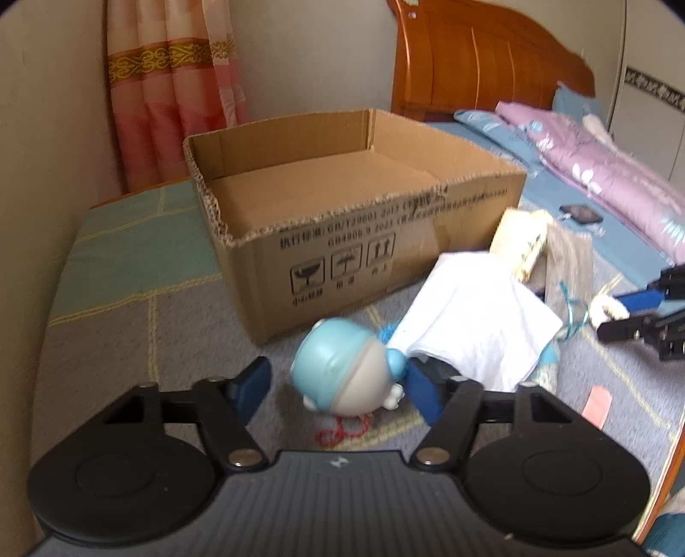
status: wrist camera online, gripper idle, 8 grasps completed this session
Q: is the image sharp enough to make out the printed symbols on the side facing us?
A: Yes, the symbols are clear enough to make out, though the small text is a bit soft.
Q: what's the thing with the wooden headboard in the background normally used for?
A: It's a bed, used for sleeping or resting.
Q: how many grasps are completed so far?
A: 8 grasps
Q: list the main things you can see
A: An open cardboard box, a blue and white round toy, a white cloth, a curtain, a bed with pillows and bedding, and black gripper parts.
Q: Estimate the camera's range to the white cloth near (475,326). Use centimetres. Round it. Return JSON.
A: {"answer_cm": 15}
